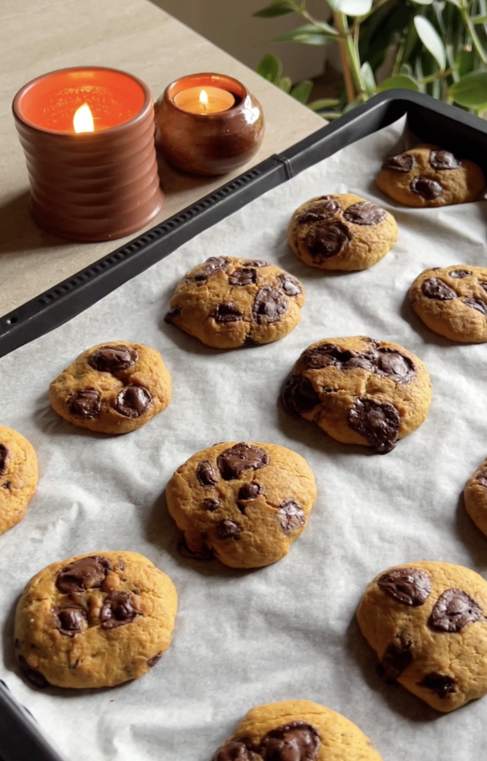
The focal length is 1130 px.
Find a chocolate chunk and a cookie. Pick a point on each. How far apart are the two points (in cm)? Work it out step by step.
Chocolate chunk: at (376, 423), depth ≈ 59.1 cm
Cookie: at (94, 621), depth ≈ 51.9 cm
Gap in the image plane ≈ 16.4 cm
Depth gap = 59.1 − 51.9 = 7.2 cm
Total distance = √(gap in the image plane² + depth gap²) = √(16.4² + 7.2²) = 17.9 cm
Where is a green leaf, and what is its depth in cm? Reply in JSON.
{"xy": [431, 39], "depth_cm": 79.0}
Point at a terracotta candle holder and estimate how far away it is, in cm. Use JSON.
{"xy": [90, 159], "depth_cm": 63.3}
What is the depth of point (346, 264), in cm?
65.9
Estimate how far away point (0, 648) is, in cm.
51.7
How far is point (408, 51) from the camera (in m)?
0.885
